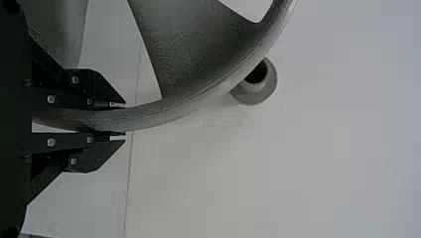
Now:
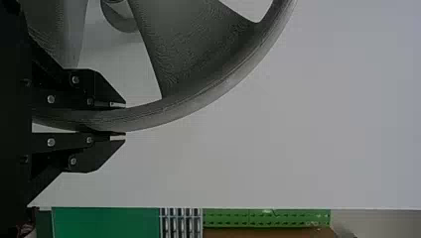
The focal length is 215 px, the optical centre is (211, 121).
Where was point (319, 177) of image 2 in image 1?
out of view
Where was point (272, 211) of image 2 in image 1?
out of view
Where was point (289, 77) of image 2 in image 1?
[381, 145]
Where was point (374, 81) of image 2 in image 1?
out of view
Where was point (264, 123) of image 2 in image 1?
[356, 188]
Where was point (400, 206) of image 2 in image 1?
out of view
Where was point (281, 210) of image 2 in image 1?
out of view
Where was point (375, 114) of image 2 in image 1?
out of view
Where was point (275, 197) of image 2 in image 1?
out of view
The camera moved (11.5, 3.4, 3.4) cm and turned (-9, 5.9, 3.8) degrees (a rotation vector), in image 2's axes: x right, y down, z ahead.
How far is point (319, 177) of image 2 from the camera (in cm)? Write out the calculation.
Same point in image 1: out of view, so can't triangulate
Depth by eye ≈ 34.5 cm
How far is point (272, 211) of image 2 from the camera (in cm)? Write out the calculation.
Same point in image 1: out of view, so can't triangulate
Depth by eye ≈ 127.4 cm
